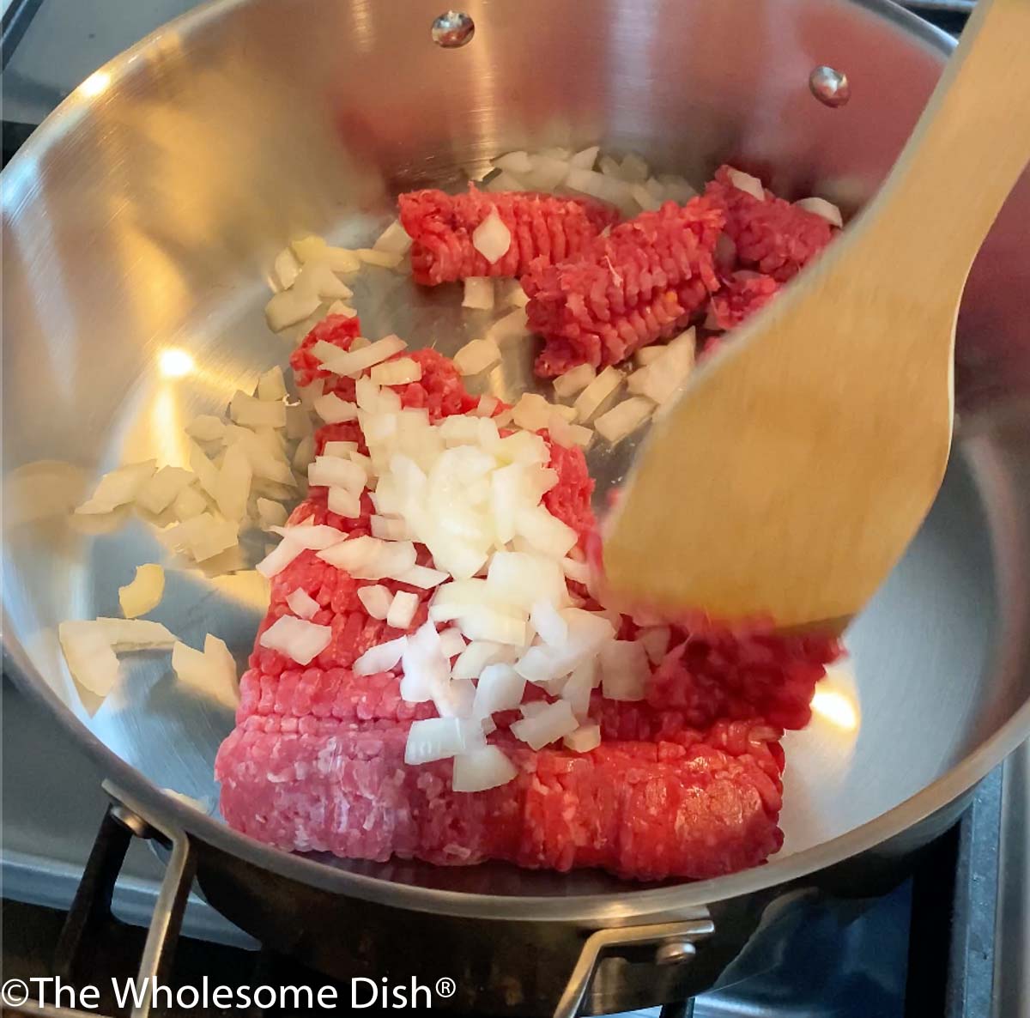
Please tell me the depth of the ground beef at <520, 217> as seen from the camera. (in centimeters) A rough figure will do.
41
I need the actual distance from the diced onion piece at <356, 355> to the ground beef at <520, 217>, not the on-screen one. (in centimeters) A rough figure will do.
6
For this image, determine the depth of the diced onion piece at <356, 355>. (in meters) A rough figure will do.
0.39
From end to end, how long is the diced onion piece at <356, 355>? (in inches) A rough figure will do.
1
